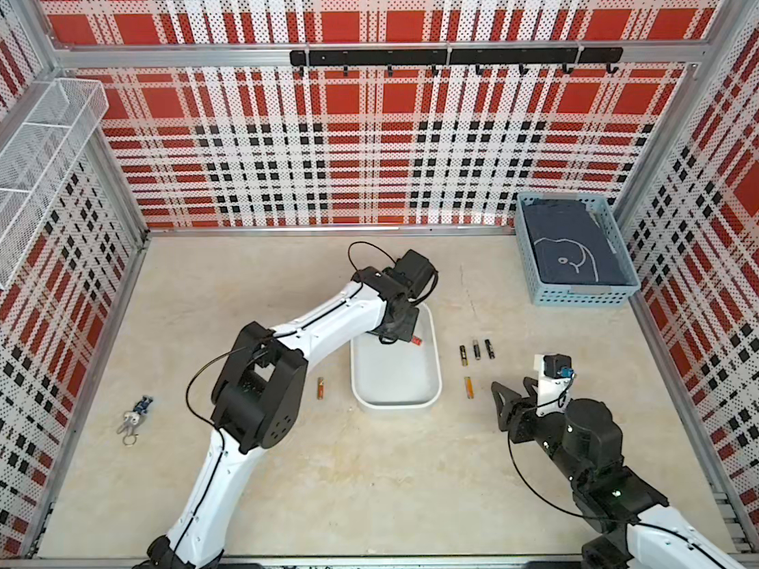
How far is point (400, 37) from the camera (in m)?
0.914
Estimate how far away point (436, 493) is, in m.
0.851
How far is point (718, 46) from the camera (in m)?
0.889
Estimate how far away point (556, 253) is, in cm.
107.9
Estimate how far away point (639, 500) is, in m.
0.608
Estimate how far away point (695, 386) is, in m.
0.990
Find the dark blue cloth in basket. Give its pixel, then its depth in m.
(569, 245), 1.085 m
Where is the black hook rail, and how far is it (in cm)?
(612, 56), 90.3 cm
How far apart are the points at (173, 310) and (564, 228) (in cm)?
90.9
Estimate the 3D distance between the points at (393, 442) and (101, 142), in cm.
85.6
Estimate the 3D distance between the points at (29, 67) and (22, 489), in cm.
72.8
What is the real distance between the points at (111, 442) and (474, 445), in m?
0.652
